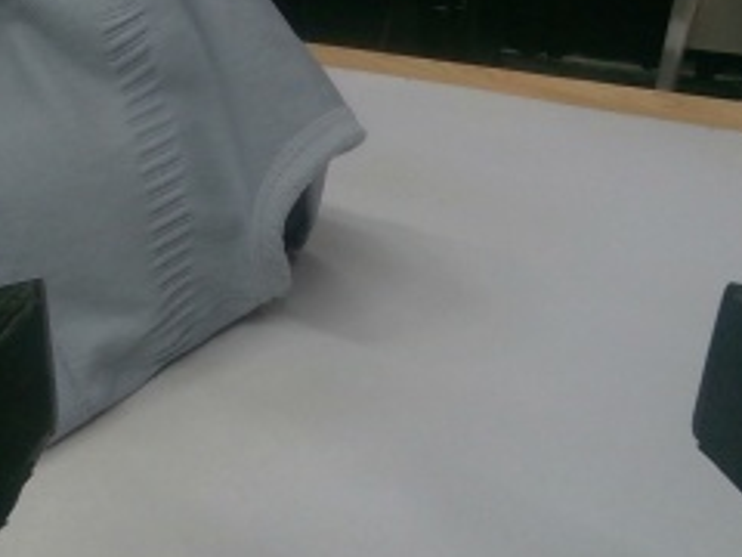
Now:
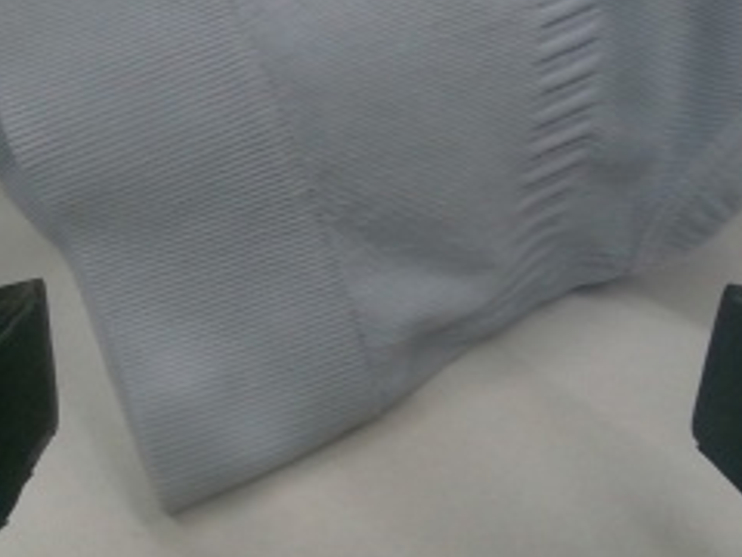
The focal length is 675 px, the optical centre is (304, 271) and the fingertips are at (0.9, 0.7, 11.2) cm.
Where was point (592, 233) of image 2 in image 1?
[218, 276]
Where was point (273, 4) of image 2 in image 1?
out of view
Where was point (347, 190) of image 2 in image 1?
[36, 268]
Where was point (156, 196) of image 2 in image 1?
out of view
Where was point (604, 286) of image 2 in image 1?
[259, 314]
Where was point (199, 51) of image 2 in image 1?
out of view
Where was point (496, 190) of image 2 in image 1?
[133, 255]
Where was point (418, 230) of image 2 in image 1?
[89, 287]
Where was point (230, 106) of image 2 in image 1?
out of view
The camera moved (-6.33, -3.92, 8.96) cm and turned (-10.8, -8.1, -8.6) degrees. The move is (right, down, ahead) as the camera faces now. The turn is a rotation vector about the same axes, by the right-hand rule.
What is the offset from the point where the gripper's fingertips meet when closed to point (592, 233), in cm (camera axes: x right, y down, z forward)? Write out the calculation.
In image 1: (218, 276)
Lens distortion: small
Corrected for the turn = (218, 276) rotated by (10.8, 8.1, 8.6) degrees = (323, 142)
Parallax in x = 323 - 592 = -269 px
Pixels from centre = 323 - 304 = 19 px
Depth = (focal length * move right - pixels from centre * move ahead) / parallax = (675 * (-6.33) - 19 * 8.96) / (-269) = (-4272.75 - 170.24) / (-269) = -4442.99 / (-269) = 16.5 cm
Right of the camera = (x - centre x) * depth / focal length = (592 - 304) * 16.5 / 675 = 7.0 cm
Down from the camera = (y - centre y) * depth / focal length = (233 - 271) * 16.5 / 675 = -0.9 cm
From the fingertips = (right, down, depth) - fingertips = (7.0, -0.9, 16.5) - (0.9, 0.7, 11.2) = (6.1, -1.6, 5.3) cm
Between the fingers? no
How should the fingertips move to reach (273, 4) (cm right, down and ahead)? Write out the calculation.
In image 1: out of view, so can't triangulate
Depth by eye: about 13.8 cm
Right of the camera = (x - centre x) * depth / focal length = (273 - 304) * 13.8 / 675 = -0.6 cm
Down from the camera = (y - centre y) * depth / focal length = (4 - 271) * 13.8 / 675 = -5.5 cm
From the fingertips = (right, down, depth) - fingertips = (-0.6, -5.5, 13.8) - (0.9, 0.7, 11.2) = (-1.5, -6.2, 2.6) cm
Between the fingers? no
